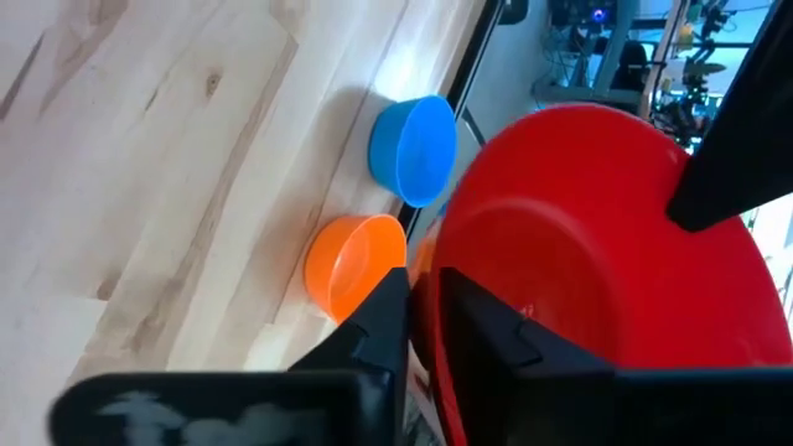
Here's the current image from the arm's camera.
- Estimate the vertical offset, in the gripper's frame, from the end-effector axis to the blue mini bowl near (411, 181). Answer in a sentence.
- It's 64 millimetres down.
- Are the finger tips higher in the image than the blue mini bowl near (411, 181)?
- No.
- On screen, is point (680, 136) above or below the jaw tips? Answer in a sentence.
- Point (680, 136) appears above the jaw tips in the camera image.
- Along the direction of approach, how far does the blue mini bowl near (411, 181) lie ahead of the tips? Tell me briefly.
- Approx. 353 millimetres.
